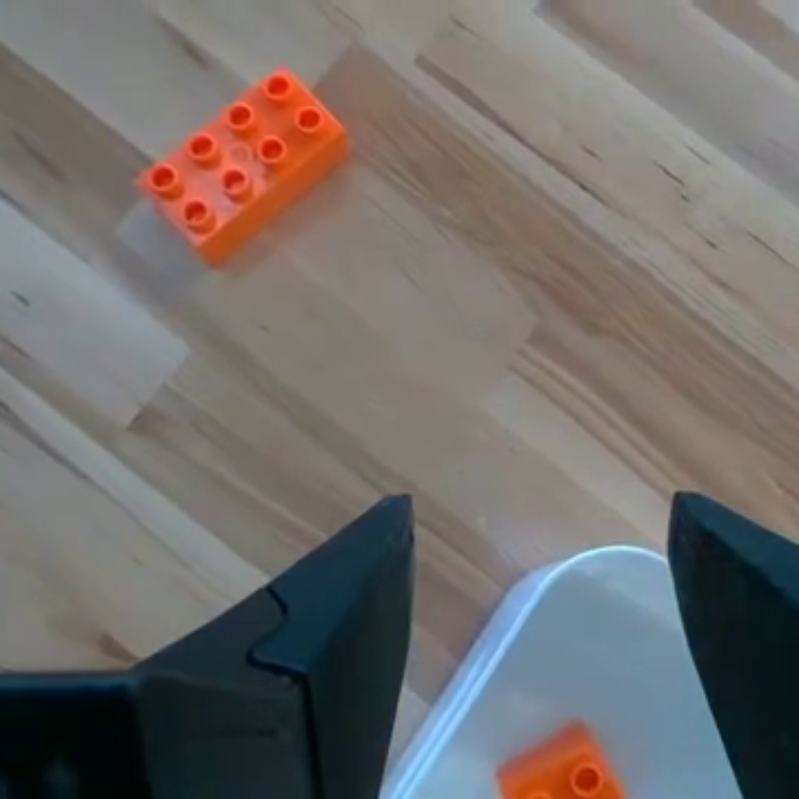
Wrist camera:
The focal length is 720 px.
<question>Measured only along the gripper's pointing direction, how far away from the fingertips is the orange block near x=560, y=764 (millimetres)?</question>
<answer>66 mm</answer>
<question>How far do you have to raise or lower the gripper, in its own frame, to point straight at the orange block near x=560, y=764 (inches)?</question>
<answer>down by 4.7 in</answer>
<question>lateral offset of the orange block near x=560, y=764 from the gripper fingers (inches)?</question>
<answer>right by 0.5 in</answer>
